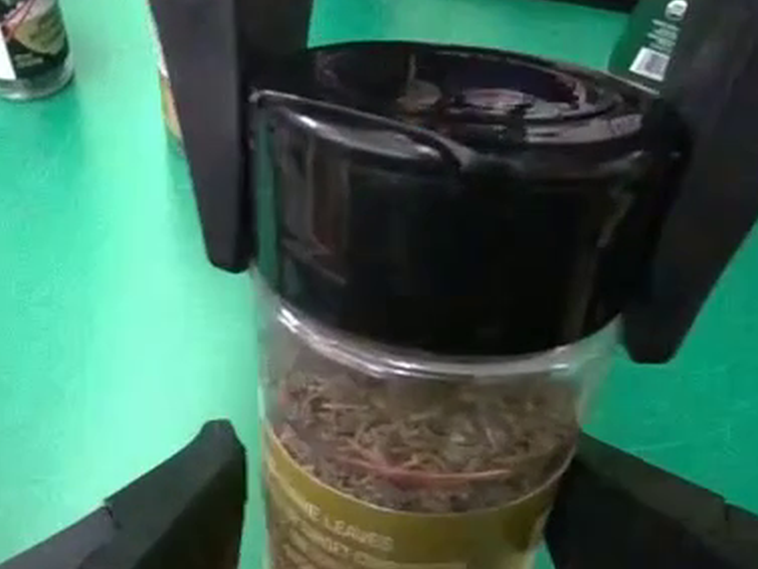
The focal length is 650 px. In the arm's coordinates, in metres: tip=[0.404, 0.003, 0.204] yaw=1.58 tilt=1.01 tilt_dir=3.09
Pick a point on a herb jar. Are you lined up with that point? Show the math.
Herb jar: at (413, 405)
Where the gripper would land, going straight down: (388, 455)
Gap right in the picture ≈ -0.005 m, ignoring height (the point only appears right of the landing spot because of the viewpoint)
Gap up in the picture ≈ -0.016 m, ignoring height (the point only appears above the landing spot because of the viewpoint)
Picture right, in the arm's axes = (cos(yaw), sin(yaw)) = (cos(1.58), sin(1.58)) = (-0.009, 1.000)
Picture up, in the arm's axes = (-sin(yaw), cos(yaw)) = (-1.000, -0.009)
Move = gap right * picture right + gap up * picture up = -0.005 * (-0.009, 1.000) + (-0.016) * (-1.000, -0.009) = (0.016, -0.005) m
Goal = tip + move = (0.404, 0.003) + (0.016, -0.005) = (0.420, -0.002) m
Distance to move = sqrt(0.016^2 + (-0.005)^2) = 0.017 m
Lined up (within 0.02 m)? 0.017 < 0.02, so yes
